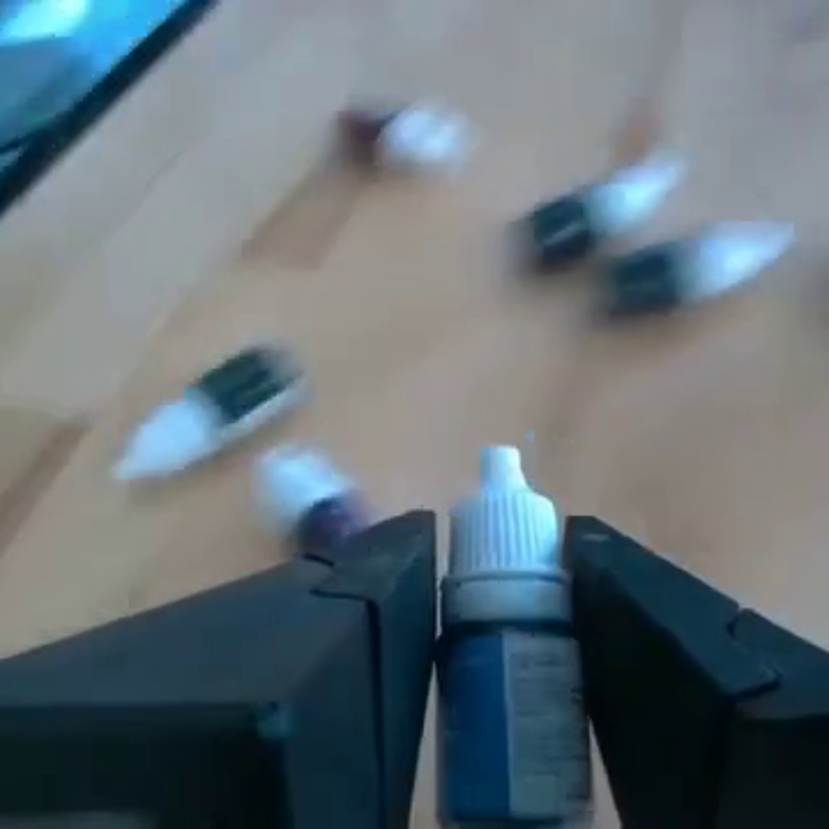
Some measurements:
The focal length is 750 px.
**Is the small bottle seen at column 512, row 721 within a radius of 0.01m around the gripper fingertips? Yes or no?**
No

